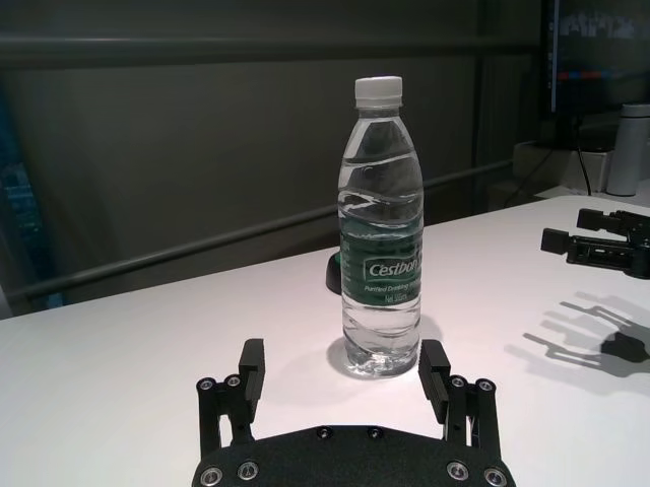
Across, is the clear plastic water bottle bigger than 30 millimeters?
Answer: Yes.
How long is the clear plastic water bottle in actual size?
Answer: Approximately 227 millimeters.
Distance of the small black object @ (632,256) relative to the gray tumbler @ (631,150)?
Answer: Approximately 896 millimeters.
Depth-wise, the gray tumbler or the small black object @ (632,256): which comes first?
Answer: The small black object.
